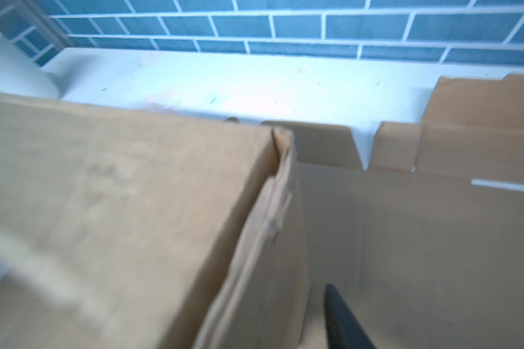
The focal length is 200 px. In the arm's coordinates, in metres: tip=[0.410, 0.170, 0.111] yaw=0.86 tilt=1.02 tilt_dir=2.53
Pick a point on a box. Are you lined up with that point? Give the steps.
Box: pixel (433, 249)
Going straight down, the gripper lands at: (297, 302)
Offset right in the picture ≈ 0.125 m
Offset up in the picture ≈ 0.037 m
Picture right, in the arm's axes = (cos(yaw), sin(yaw)) = (cos(0.86), sin(0.86)) = (0.652, 0.758)
Picture up, in the arm's axes = (-sin(yaw), cos(yaw)) = (-0.758, 0.652)
Move = offset right · picture right + offset up · picture up = 0.125 · (0.652, 0.758) + 0.037 · (-0.758, 0.652) = (0.053, 0.119) m
Target = tip + move = (0.410, 0.170) + (0.053, 0.119) = (0.463, 0.289) m
Length of the move = √(0.053² + 0.119²) = 0.130 m
Lined up (within 0.02 m)? 0.130 ≥ 0.02, so no
